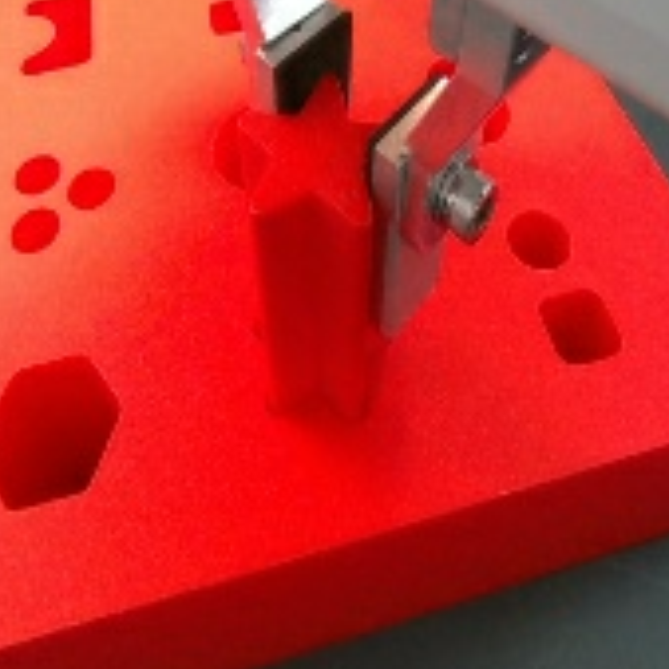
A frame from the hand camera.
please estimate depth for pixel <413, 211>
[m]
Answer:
0.12 meters
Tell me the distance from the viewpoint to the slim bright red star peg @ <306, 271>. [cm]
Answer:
13 centimeters
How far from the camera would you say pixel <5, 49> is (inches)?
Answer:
9 inches
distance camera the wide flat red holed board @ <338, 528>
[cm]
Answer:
14 centimeters
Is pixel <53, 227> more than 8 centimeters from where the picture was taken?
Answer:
yes
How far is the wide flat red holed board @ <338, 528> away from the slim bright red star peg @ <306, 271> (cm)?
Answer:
4 centimeters
